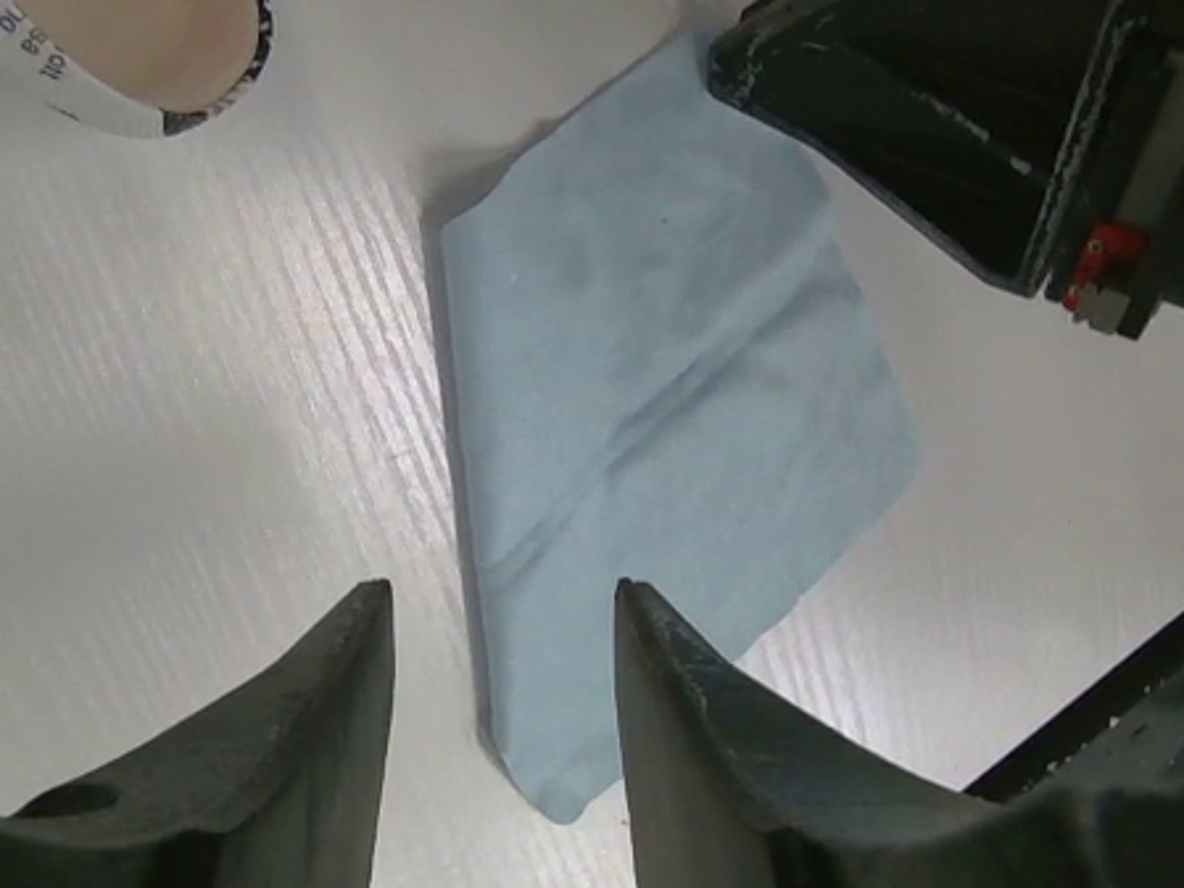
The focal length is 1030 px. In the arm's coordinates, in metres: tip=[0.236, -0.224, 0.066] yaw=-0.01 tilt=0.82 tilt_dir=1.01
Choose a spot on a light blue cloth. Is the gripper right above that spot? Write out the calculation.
Light blue cloth: pixel (684, 422)
Spot straight below the gripper: (358, 519)
Error right in the picture: about 0.079 m
Error up in the picture: about 0.013 m
Picture right, in the arm's axes = (cos(yaw), sin(yaw)) = (cos(-0.01), sin(-0.01)) = (1.000, -0.010)
Picture up, in the arm's axes = (-sin(yaw), cos(yaw)) = (0.010, 1.000)
Move = error right * picture right + error up * picture up = 0.079 * (1.000, -0.010) + 0.013 * (0.010, 1.000) = (0.079, 0.012) m
Goal = tip + move = (0.236, -0.224) + (0.079, 0.012) = (0.315, -0.212) m
Length of the move = sqrt(0.079^2 + 0.012^2) = 0.080 m
Lined up (within 0.02 m)? 0.080 >= 0.02, so no
